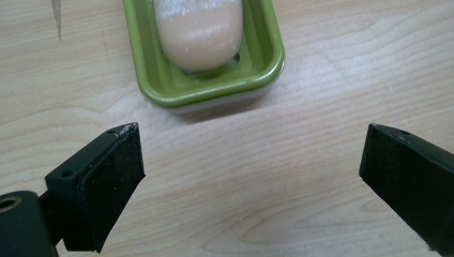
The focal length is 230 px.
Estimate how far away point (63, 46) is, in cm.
18.3
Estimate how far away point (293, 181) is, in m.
0.167
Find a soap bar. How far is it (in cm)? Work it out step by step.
Location: (199, 24)
Edge pixels: (160, 35), (241, 35)
Size in the image = 241 − 160 = 81 px
Physical size ≈ 5.1 cm
Depth = focal length × physical size ÷ size in the image = 230 × 5.1 ÷ 81 = 14.5 cm
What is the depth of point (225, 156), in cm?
17.0
